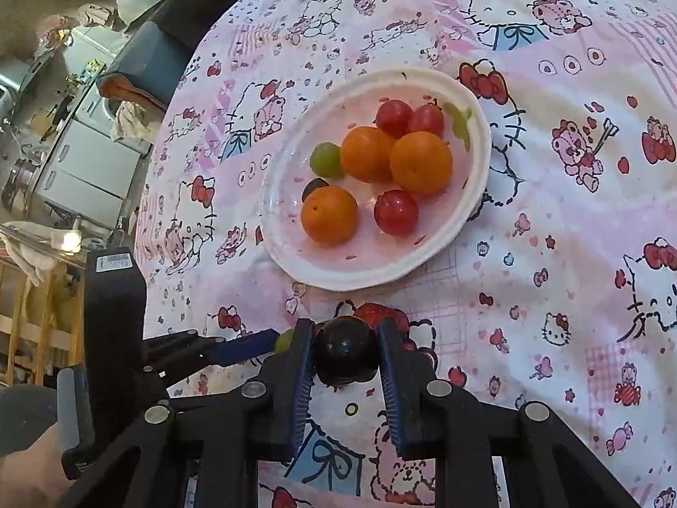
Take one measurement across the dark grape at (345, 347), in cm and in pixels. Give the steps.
Real size ≈ 2.5 cm
Edge pixels: (342, 316), (349, 384)
Apparent size = √((349 − 342)² + (384 − 316)²) = 68 px
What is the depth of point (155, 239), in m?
0.394
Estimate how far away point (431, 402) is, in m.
0.073
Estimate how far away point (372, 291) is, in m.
0.223
